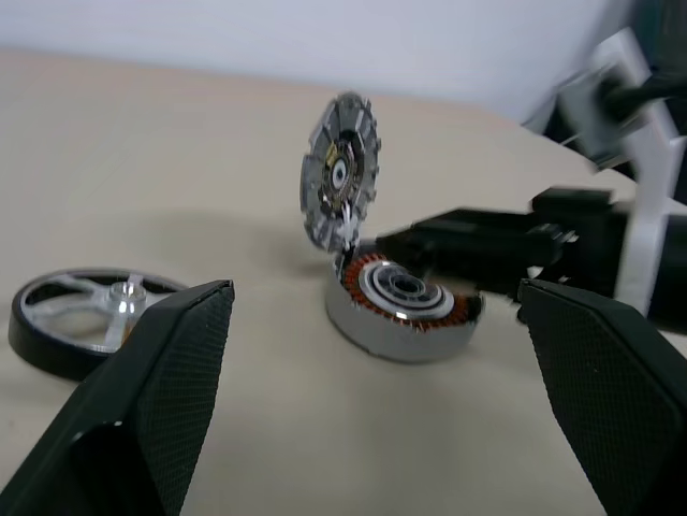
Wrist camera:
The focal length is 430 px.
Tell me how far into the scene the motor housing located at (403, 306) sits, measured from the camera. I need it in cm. It's 23.6 centimetres away.
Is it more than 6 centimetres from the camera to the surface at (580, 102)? yes
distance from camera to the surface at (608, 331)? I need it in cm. Estimated at 7.0 centimetres.
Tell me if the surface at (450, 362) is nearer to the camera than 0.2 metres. no
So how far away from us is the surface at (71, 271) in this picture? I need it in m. The surface at (71, 271) sits about 0.207 metres away.
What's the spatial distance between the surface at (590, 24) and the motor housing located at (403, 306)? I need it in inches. 41.9 inches or so.
